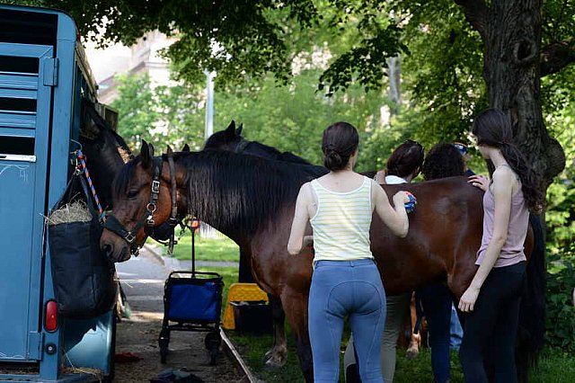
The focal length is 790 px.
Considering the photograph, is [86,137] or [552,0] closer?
[86,137]

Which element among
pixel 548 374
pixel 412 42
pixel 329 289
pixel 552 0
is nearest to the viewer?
pixel 329 289

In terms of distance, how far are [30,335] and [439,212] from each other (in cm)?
292

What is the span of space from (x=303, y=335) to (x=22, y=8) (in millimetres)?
2955

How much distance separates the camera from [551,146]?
9.43 m

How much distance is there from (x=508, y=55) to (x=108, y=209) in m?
4.88

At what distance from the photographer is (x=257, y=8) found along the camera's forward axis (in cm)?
1395

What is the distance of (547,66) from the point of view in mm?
11102

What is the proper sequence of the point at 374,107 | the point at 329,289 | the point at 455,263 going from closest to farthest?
the point at 329,289 < the point at 455,263 < the point at 374,107

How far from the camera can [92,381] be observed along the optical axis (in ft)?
18.7

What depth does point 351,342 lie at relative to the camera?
5801 millimetres

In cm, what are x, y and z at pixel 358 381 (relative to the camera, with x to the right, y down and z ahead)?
(51, 137, 568)

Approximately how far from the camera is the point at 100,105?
328 inches

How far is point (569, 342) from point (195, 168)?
513 centimetres

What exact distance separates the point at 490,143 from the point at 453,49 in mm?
11700

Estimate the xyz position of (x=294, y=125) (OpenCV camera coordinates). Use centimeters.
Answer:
(27, -269, 3212)

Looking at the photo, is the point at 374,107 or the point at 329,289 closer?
the point at 329,289

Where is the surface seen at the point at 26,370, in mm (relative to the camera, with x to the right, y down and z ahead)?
(-1816, 1247, 5492)

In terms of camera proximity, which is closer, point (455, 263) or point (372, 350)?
point (372, 350)

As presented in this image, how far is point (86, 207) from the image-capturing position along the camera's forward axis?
555 cm

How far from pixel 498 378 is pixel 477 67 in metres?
11.6

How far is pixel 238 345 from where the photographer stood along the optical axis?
9.11 metres

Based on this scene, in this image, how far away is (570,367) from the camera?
25.4 feet
